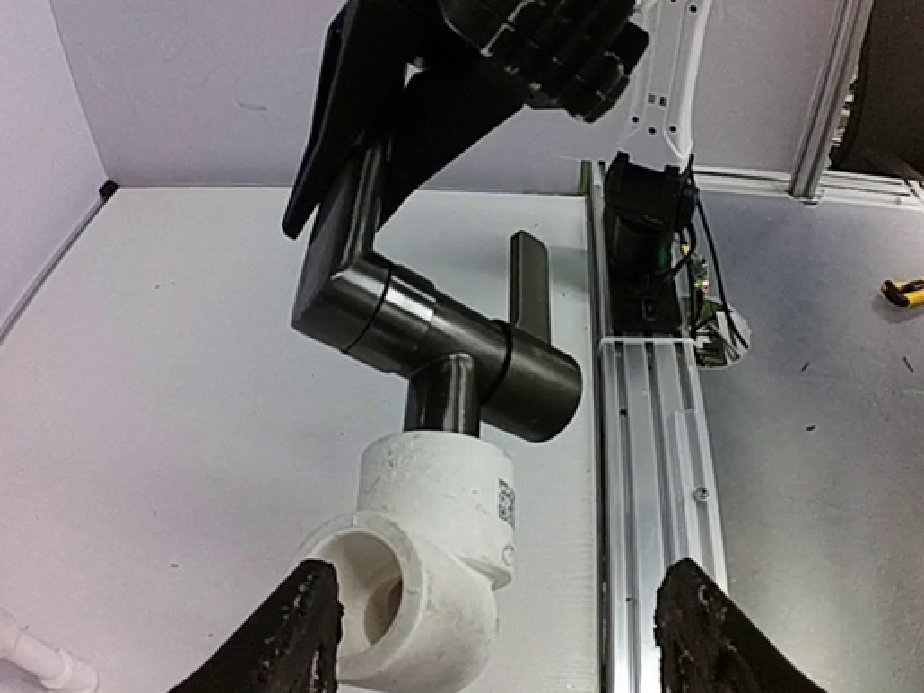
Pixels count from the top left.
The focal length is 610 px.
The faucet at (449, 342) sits 15.3 cm from the camera.
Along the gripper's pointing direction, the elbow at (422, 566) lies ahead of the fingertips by 0.5 cm.
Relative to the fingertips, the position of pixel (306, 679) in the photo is lower.
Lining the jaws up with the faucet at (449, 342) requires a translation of 1.5 cm left and 0.6 cm up.
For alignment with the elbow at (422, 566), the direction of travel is left.
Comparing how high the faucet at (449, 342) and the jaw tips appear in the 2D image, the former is higher.
